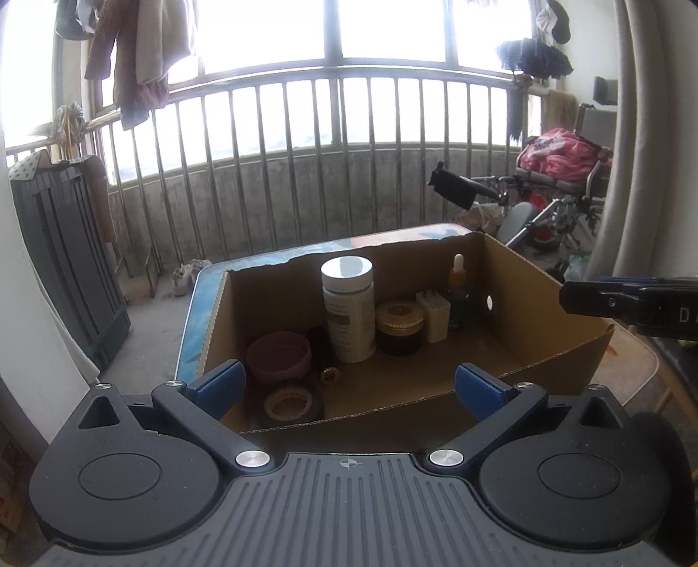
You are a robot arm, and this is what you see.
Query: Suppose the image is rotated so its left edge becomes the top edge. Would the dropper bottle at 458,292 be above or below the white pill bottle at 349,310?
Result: below
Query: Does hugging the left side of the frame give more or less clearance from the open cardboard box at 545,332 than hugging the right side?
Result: more
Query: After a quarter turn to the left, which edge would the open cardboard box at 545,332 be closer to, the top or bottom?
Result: top
